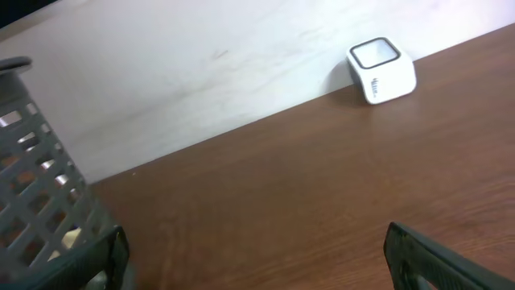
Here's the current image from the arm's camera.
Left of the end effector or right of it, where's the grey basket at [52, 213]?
Left.
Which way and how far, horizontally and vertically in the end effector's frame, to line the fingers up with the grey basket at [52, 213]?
Left 19.3 cm, down 9.2 cm.
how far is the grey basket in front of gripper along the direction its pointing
11.9 cm.
